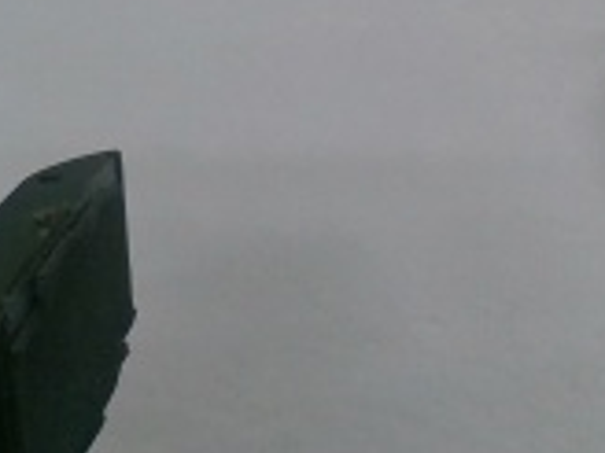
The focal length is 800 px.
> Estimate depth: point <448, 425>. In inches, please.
Around 5.7 inches.
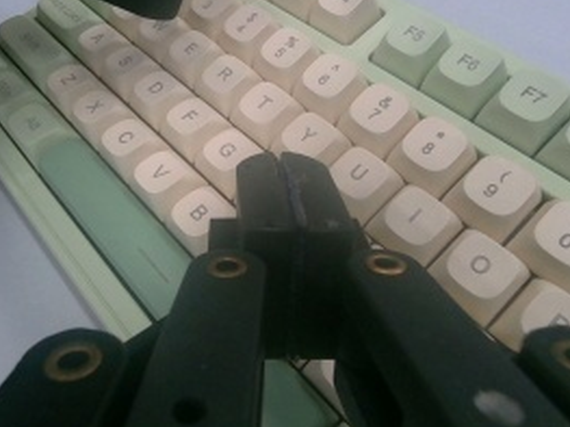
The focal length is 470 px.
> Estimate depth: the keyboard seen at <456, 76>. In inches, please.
Around 5.3 inches.
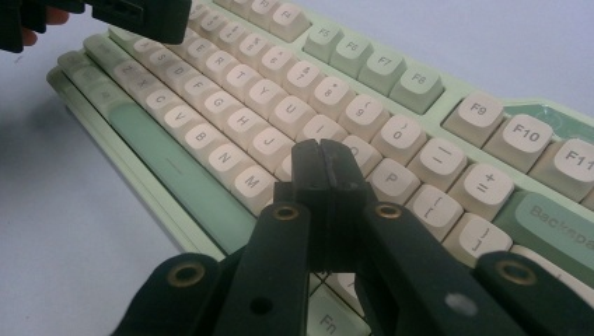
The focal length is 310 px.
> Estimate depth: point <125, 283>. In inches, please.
Around 5.6 inches.
